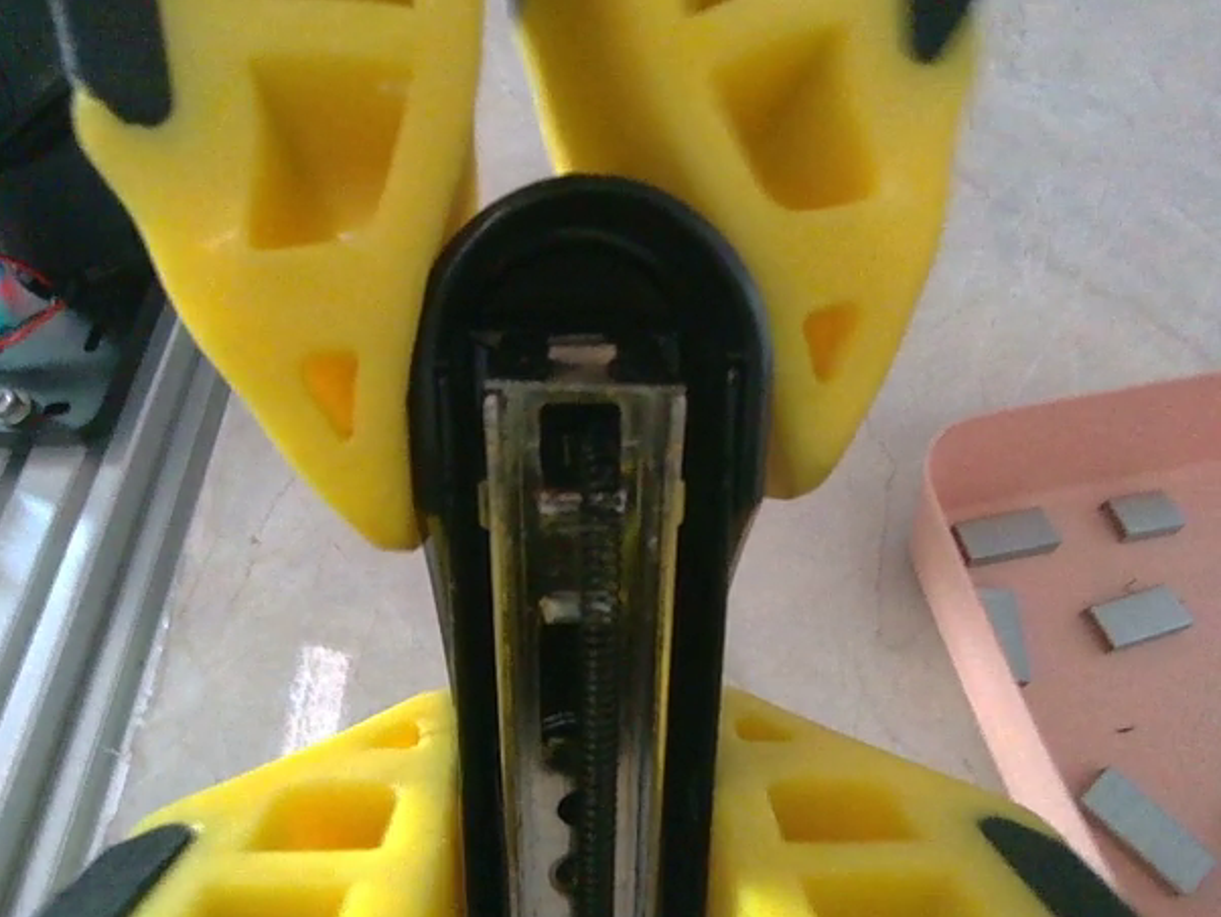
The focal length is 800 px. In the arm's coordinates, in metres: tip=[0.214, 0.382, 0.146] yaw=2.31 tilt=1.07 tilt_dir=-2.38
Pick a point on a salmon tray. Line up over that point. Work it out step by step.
Salmon tray: at (976, 621)
Going straight down, the gripper lands at: (575, 741)
Offset right in the image: about 0.097 m
Offset up in the image: about 0.051 m
Image right, in the arm's axes = (cos(yaw), sin(yaw)) = (cos(2.31), sin(2.31)) = (-0.674, 0.739)
Image up, in the arm's axes = (-sin(yaw), cos(yaw)) = (-0.739, -0.674)
Move = offset right * image right + offset up * image up = 0.097 * (-0.674, 0.739) + 0.051 * (-0.739, -0.674) = (-0.103, 0.037) m
Target = tip + move = (0.214, 0.382) + (-0.103, 0.037) = (0.111, 0.419) m
Length of the move = sqrt((-0.103)^2 + 0.037^2) = 0.109 m
Lined up before the move (within 0.02 m)? 0.109 >= 0.02, so no
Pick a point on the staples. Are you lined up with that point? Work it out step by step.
Staples: at (1011, 536)
Going straight down, the gripper lands at: (575, 741)
Offset right in the image: about 0.128 m
Offset up in the image: about 0.089 m
Image right, in the arm's axes = (cos(yaw), sin(yaw)) = (cos(2.31), sin(2.31)) = (-0.674, 0.739)
Image up, in the arm's axes = (-sin(yaw), cos(yaw)) = (-0.739, -0.674)
Move = offset right * image right + offset up * image up = 0.128 * (-0.674, 0.739) + 0.089 * (-0.739, -0.674) = (-0.152, 0.035) m
Target = tip + move = (0.214, 0.382) + (-0.152, 0.035) = (0.062, 0.417) m
Length of the move = sqrt((-0.152)^2 + 0.035^2) = 0.156 m
Lined up (within 0.02 m)? 0.156 >= 0.02, so no
